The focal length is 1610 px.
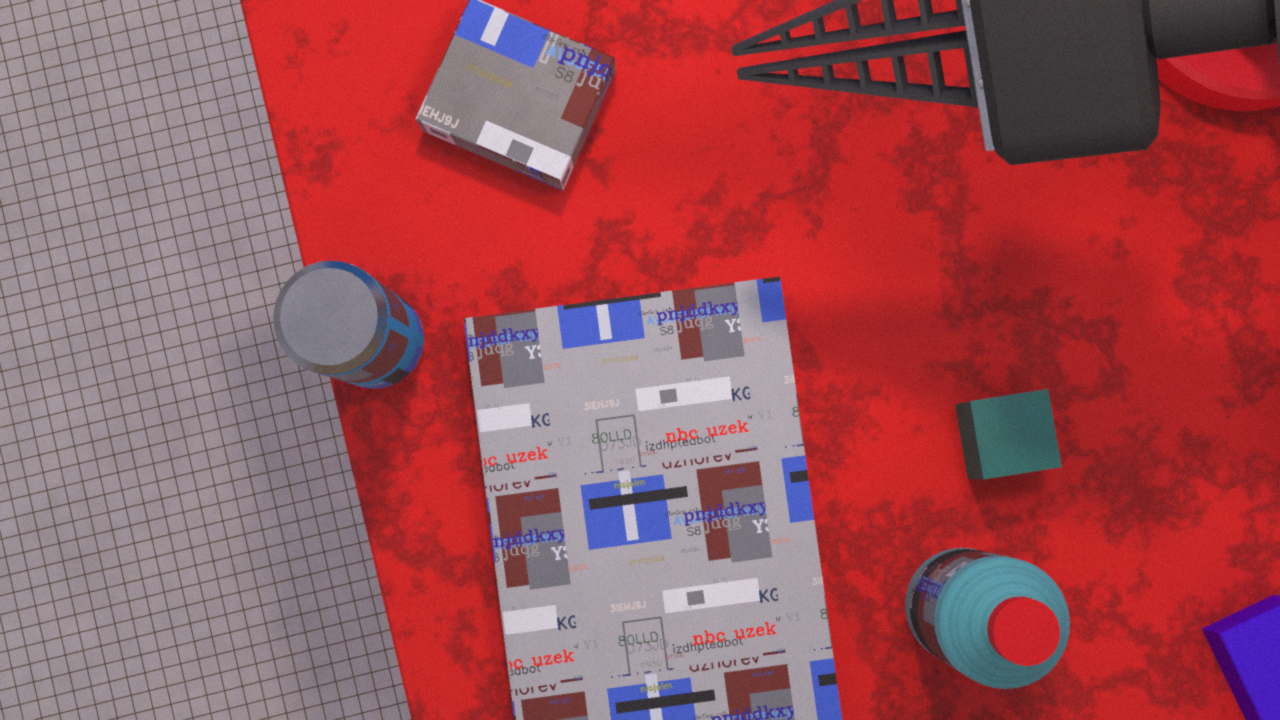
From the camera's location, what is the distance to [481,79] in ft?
2.806

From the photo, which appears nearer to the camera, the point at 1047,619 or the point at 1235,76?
the point at 1047,619

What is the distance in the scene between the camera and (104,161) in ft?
5.042

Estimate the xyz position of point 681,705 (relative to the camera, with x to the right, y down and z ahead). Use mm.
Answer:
(22, 180, 841)

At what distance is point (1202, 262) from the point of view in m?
0.879

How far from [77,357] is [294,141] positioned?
735 millimetres

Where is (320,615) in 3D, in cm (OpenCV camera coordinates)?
(-29.9, 23.9, 150.7)

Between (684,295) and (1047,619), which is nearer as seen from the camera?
(1047,619)

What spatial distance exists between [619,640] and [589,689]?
30mm

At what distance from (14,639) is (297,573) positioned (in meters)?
0.271

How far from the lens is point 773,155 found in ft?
2.898

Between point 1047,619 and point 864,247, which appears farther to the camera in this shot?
point 864,247

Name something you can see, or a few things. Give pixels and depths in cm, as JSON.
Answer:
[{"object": "cube", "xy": [1008, 435], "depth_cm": 83.2}, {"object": "box", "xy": [516, 93], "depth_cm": 85.5}]

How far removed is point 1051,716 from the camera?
86.2 cm

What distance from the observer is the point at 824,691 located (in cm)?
84.2

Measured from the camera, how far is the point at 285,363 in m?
1.523

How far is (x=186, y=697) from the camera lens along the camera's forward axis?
4.927 feet

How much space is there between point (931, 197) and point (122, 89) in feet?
3.099
